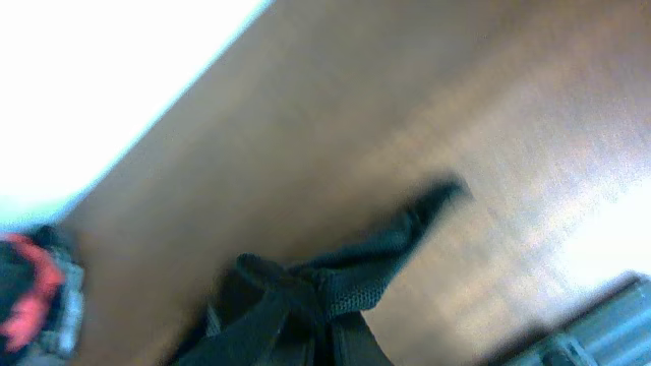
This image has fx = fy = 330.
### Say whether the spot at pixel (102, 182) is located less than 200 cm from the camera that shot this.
yes

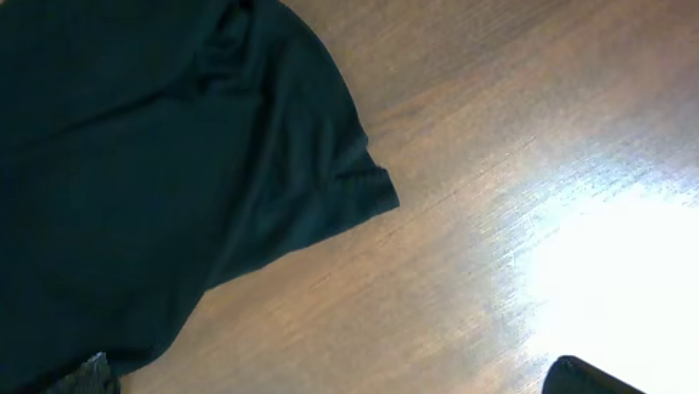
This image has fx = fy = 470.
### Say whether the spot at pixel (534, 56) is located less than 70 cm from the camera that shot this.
yes

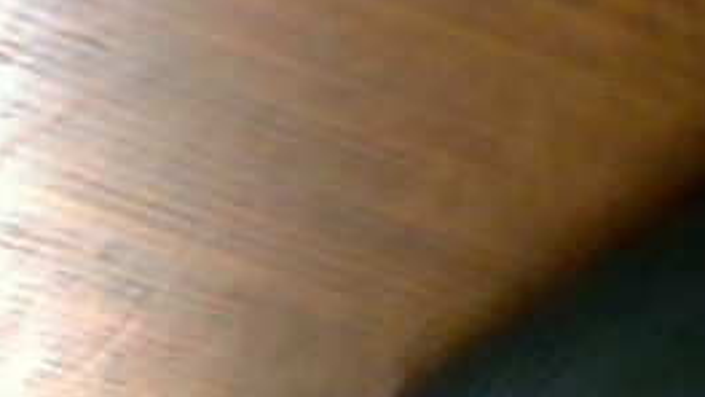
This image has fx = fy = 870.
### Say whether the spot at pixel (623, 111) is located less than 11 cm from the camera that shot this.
yes

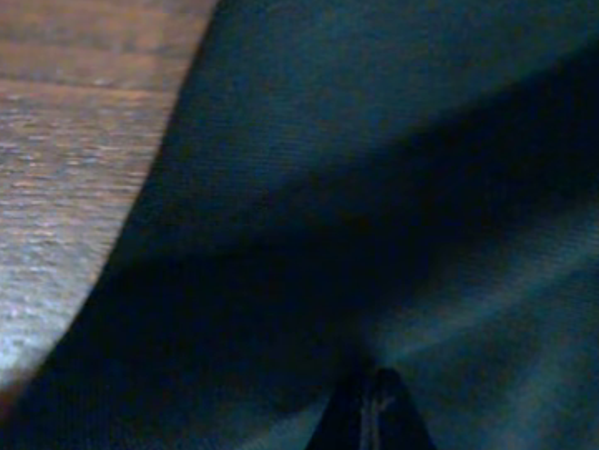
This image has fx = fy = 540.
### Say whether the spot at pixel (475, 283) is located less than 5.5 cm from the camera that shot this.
no

